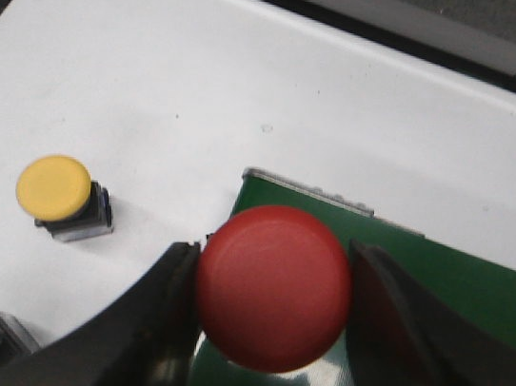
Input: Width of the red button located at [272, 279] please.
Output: 3.6 centimetres
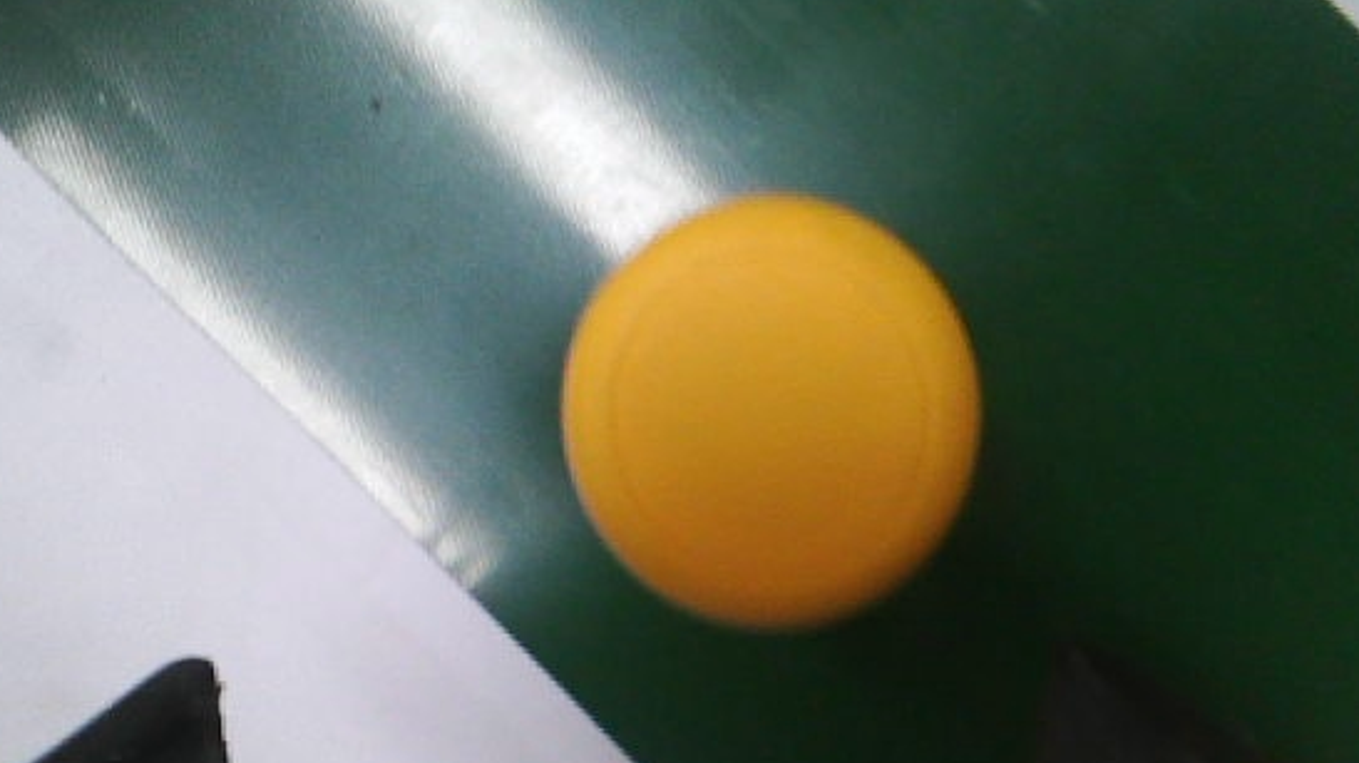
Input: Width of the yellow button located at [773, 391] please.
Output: 3.2 centimetres
